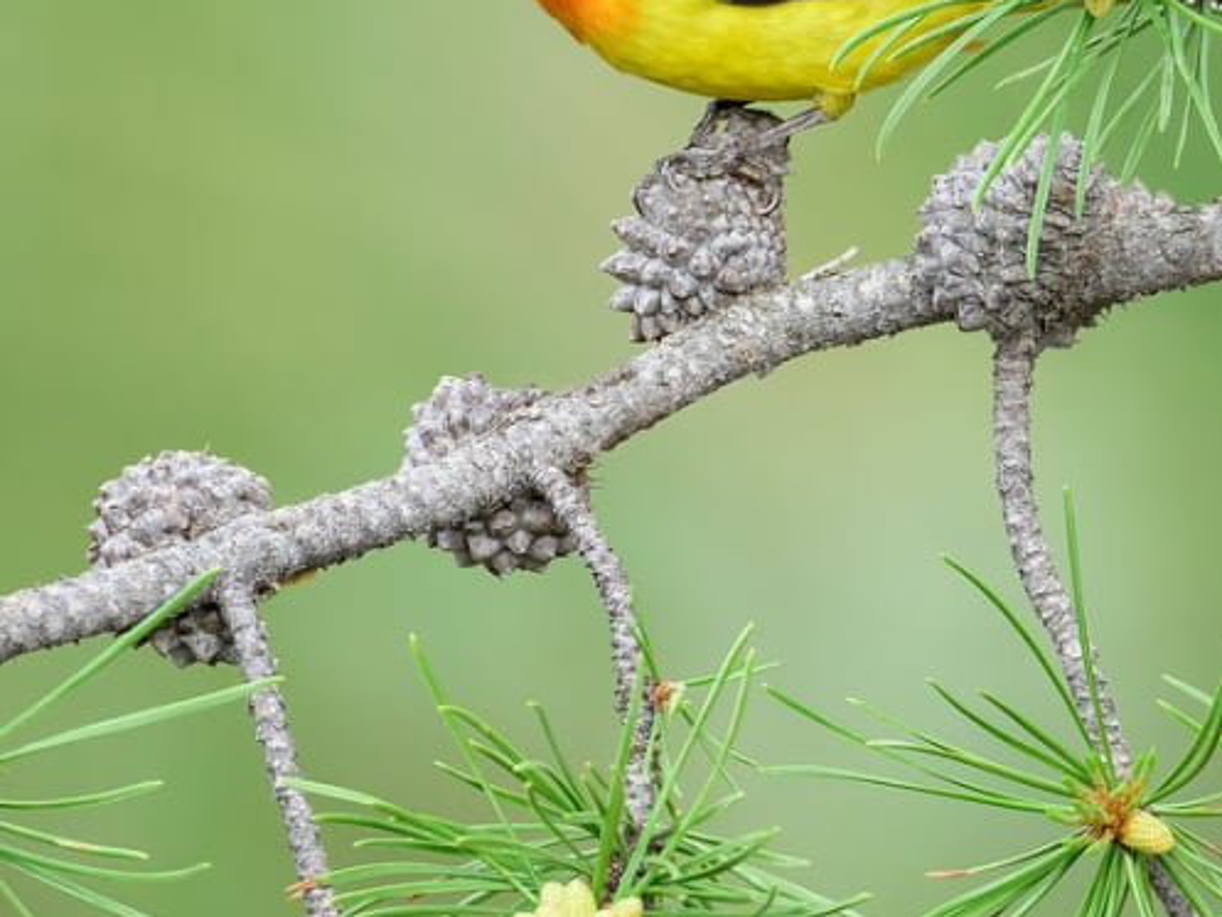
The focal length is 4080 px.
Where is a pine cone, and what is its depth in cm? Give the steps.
Position in the image: (704, 224)
Endpoints: (635, 338), (773, 114)
Span in pixels = sqrt((773 - 635)^2 + (338 - 114)^2) = 263 px
Physical span: about 4.9 cm
Depth = focal length * physical span / span in pixels = 4080 * 4.9 / 263 = 76.0 cm
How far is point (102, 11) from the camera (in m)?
1.127
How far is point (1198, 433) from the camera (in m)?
1.069
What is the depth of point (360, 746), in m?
1.068
